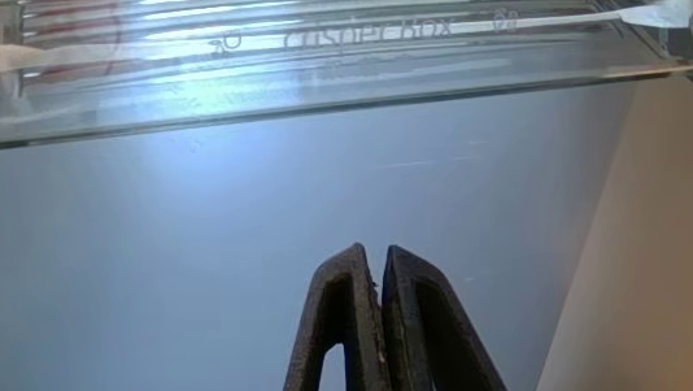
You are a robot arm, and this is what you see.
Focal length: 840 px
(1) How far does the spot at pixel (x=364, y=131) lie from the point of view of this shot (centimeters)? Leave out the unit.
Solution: 68.1
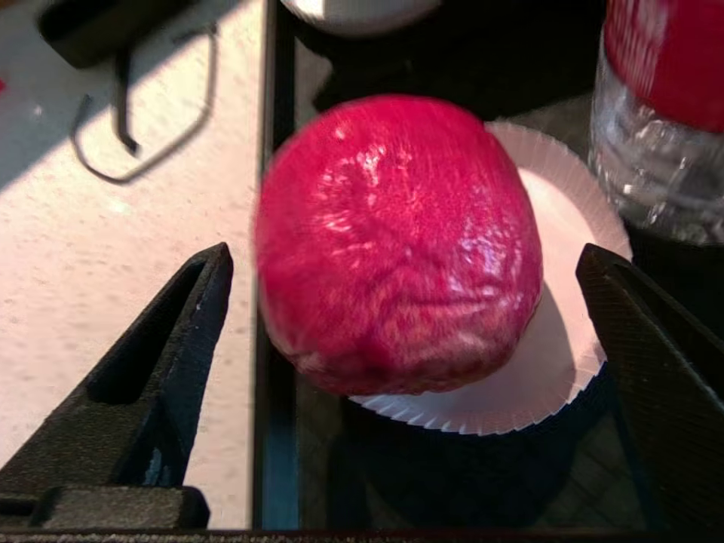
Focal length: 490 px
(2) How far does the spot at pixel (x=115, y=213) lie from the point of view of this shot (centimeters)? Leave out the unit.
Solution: 25.8
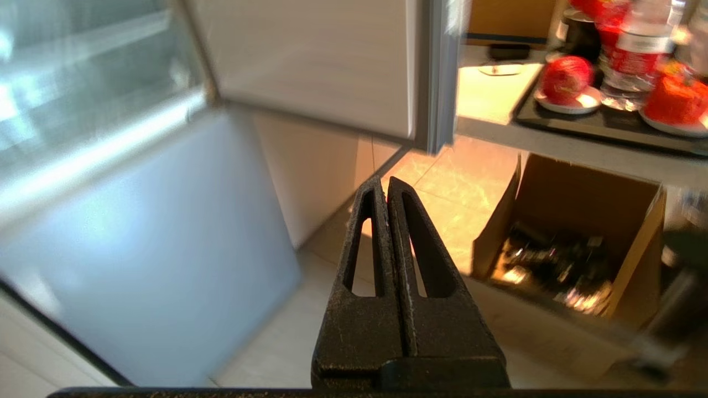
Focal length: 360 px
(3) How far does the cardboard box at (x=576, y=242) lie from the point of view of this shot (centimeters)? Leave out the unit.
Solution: 128.5
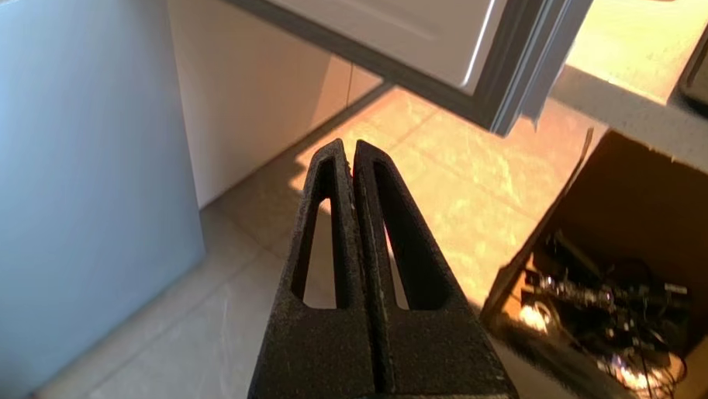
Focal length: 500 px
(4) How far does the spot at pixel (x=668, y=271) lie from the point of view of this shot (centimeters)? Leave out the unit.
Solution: 119.3
